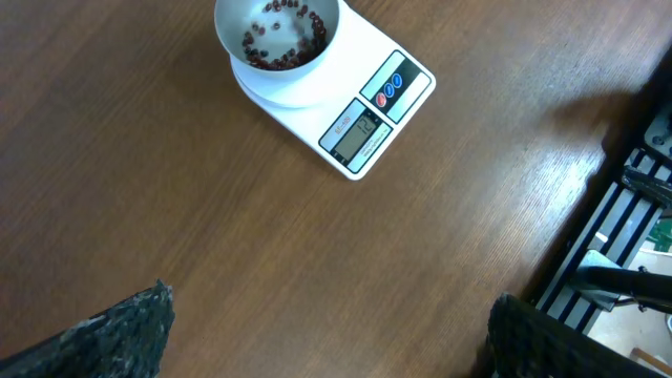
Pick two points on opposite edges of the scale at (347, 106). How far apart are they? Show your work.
Actual span ≈ 15.3 cm
Edges: (288, 129), (371, 25)
Span in the image = √((371 - 288)² + (129 - 25)²) = 133 px
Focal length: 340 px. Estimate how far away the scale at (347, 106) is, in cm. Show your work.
Depth = focal length · actual span / span in the image = 340 · 15.3 / 133 = 39.1 cm
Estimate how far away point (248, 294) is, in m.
0.374
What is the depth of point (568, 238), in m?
0.380
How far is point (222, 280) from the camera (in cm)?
37.6
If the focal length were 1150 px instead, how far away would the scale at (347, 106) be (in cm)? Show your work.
Depth = focal length · actual span / span in the image = 1150 · 15.3 / 133 = 132.3 cm
